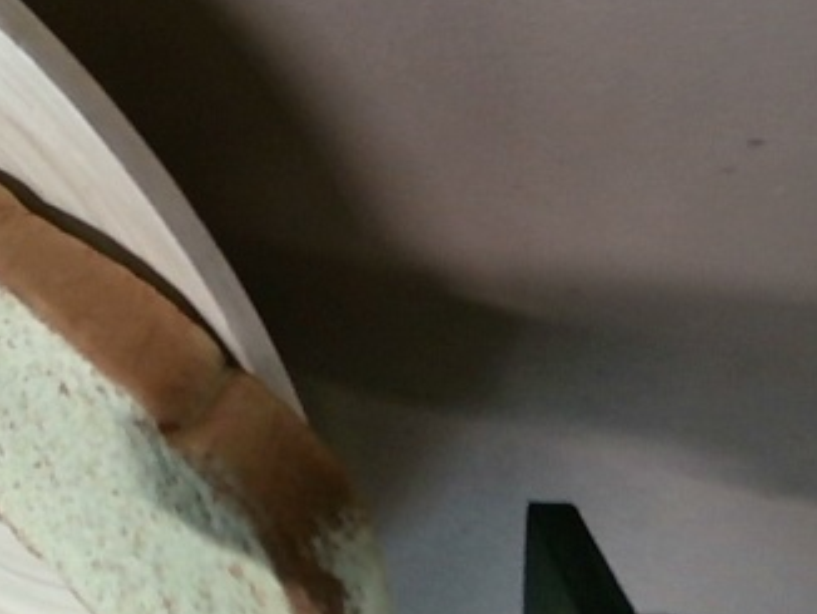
Sideways adjustment for the bread? In centimeters, please. -> left by 1.8
How much up-down offset separates the bread from the TCP's approach line in the tool frame? In centimeters, please. -> up by 1.0
